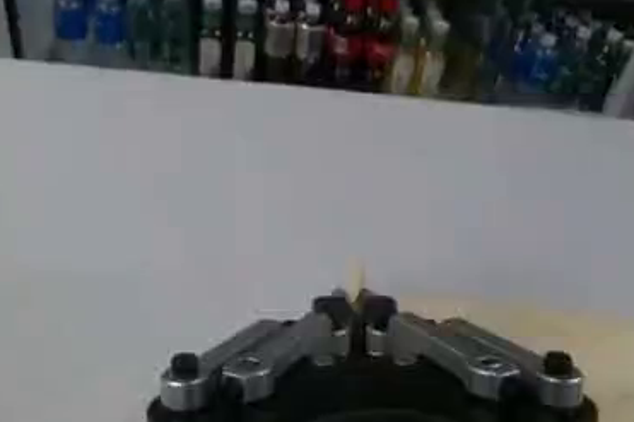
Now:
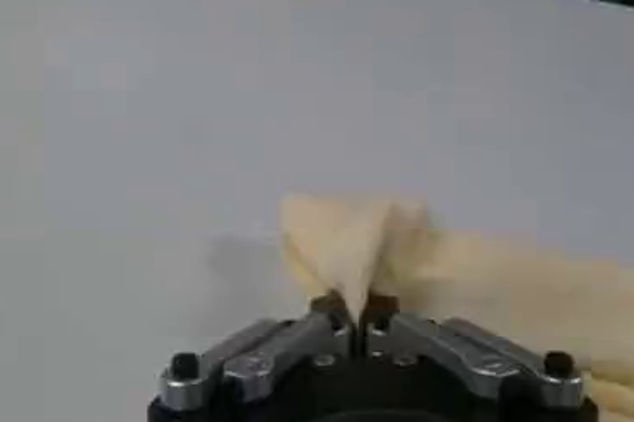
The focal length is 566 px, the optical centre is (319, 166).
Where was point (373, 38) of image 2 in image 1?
[330, 225]
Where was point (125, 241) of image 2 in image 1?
out of view
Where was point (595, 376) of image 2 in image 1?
out of view
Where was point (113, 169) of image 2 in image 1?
out of view
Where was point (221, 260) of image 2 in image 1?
out of view
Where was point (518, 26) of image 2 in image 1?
[508, 171]
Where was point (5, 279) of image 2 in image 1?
out of view
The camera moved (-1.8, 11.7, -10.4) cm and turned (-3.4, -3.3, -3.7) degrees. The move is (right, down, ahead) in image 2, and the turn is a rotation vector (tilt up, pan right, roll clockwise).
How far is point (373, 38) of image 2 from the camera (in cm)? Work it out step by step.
Same point in image 1: (330, 225)
Lens distortion: small
With the camera's turn undone = (330, 225) rotated by (3.4, 3.3, 3.7) degrees = (360, 193)
Shift in y = 193 - 38 = 155 px
Pixels from centre = 193 - 166 = 27 px
Depth = (focal length * move down - pixels from centre * move ahead) / shift = (566 * 11.7 - 27 * (-10.4)) / 155 = (6622.2 - (-280.8)) / 155 = 6903 / 155 = 44.5 cm
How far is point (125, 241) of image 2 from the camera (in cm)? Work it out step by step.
Same point in image 1: out of view, so can't triangulate
Depth ≈ 25.4 cm
